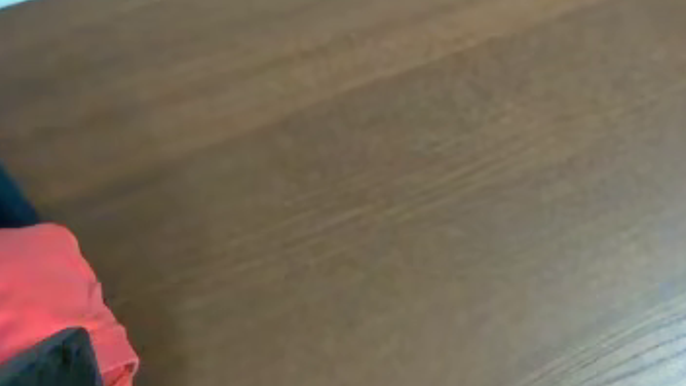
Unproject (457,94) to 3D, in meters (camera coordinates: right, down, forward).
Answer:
(0.086, -0.074, 0.469)

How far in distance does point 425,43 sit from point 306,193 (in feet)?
0.480

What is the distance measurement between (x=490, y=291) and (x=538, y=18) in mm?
218

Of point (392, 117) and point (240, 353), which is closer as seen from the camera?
point (240, 353)

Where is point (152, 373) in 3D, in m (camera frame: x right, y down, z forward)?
(-0.118, 0.112, 0.425)

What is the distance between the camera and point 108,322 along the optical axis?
1.180 ft

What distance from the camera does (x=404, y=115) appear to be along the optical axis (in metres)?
0.463

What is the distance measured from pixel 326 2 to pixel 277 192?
150 millimetres

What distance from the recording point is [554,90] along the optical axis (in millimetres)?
472

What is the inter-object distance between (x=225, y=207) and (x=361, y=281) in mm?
106

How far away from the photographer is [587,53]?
18.90 inches

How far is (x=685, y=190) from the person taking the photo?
0.462 meters

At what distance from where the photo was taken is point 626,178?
18.19 inches

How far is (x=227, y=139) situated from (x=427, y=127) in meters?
0.144

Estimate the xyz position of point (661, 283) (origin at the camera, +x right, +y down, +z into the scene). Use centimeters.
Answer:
(23.3, 6.7, 44.8)

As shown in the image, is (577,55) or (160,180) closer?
(160,180)

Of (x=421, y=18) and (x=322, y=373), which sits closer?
(x=322, y=373)

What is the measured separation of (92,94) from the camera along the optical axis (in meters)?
0.457

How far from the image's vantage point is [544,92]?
1.547 ft

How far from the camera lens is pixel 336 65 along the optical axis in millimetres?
468

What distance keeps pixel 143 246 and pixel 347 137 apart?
15.5cm
